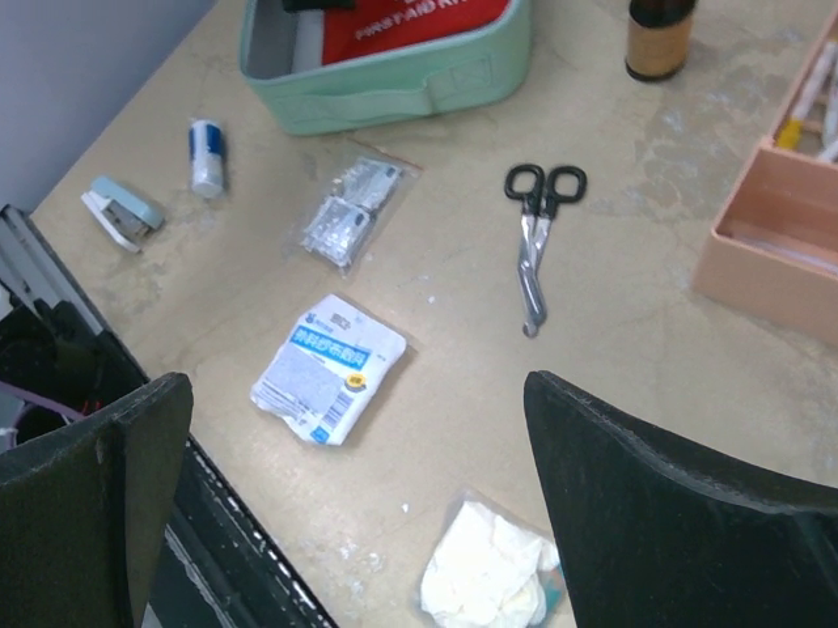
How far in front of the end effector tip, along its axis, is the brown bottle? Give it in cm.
It's 34.5 cm.
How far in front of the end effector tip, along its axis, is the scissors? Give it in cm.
It's 28.3 cm.
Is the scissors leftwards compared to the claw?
no
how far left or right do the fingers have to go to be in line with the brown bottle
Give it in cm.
Maybe 22.4 cm right.
